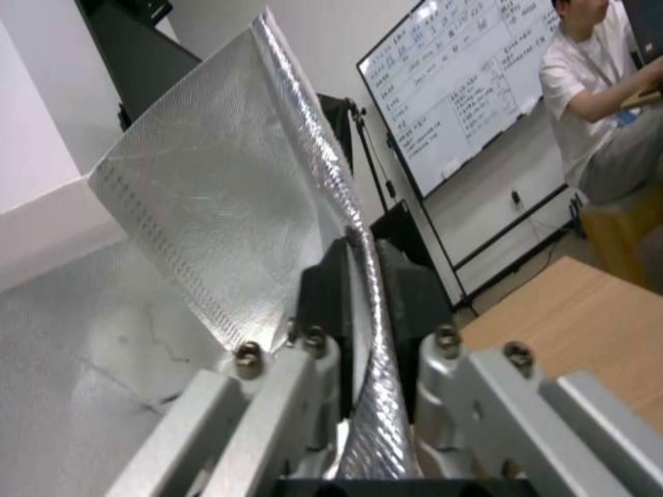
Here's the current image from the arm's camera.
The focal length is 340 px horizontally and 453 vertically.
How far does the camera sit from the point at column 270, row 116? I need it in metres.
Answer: The camera is 0.171 m from the point at column 270, row 116.
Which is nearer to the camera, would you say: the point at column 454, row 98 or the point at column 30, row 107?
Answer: It's the point at column 30, row 107.
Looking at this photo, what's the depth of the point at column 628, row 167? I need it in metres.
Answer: Approximately 1.420 m.
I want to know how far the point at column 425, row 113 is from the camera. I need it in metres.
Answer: That's 2.335 m.
